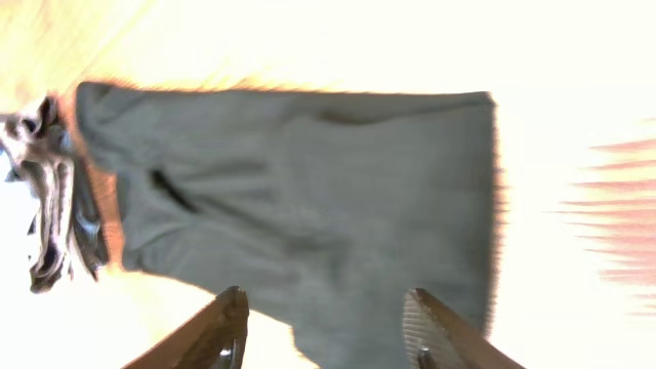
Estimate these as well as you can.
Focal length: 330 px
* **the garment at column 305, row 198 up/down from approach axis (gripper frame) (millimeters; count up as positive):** -51
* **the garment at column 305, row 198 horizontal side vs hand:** left
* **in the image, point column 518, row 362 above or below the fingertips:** below
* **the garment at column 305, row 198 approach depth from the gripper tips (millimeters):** 167
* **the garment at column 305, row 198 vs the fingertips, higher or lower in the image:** higher
